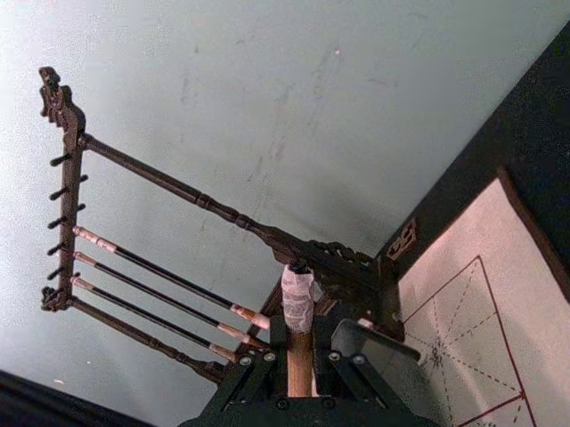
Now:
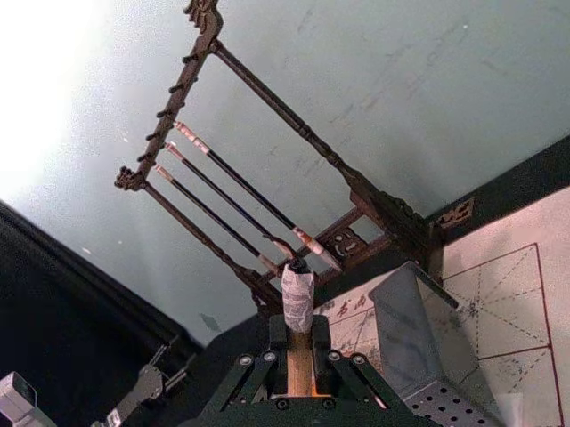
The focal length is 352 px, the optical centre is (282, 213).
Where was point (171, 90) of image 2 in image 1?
[52, 196]
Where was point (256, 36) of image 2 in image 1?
[146, 118]
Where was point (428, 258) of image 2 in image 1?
[381, 301]
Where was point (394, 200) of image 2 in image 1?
[327, 246]
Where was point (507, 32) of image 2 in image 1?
[378, 46]
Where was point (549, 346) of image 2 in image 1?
[522, 396]
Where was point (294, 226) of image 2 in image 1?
[231, 304]
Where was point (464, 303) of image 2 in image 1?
[427, 350]
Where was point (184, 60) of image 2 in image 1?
[53, 162]
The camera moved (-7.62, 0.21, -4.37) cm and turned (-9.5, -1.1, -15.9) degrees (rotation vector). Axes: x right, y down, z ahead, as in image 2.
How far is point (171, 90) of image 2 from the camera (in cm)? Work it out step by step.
In image 1: (52, 196)
Lens distortion: small
Corrected for the turn = (52, 196) rotated by (9.5, 1.1, 15.9) degrees = (75, 74)
Parallax in x = 75 − 171 = -96 px
Pixels from centre = 75 − 282 = -207 px
Depth = (focal length × move right − pixels from centre × move ahead) ÷ parallax = (352 × (-7.62) − (-207) × (-4.37)) ÷ (-96) = (-2682.24 − 904.59) ÷ (-96) = -3586.83 ÷ (-96) = 37.4 cm
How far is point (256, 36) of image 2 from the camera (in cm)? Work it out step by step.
In image 1: (146, 118)
Lens distortion: small
Corrected for the turn = (146, 118) rotated by (9.5, 1.1, 15.9) degrees = (186, 17)
Parallax in x = 186 − 256 = -70 px
Pixels from centre = 186 − 282 = -96 px
Depth = (focal length × move right − pixels from centre × move ahead) ÷ parallax = (352 × (-7.62) − (-96) × (-4.37)) ÷ (-70) = (-2682.24 − 419.52) ÷ (-70) = -3101.76 ÷ (-70) = 44.3 cm
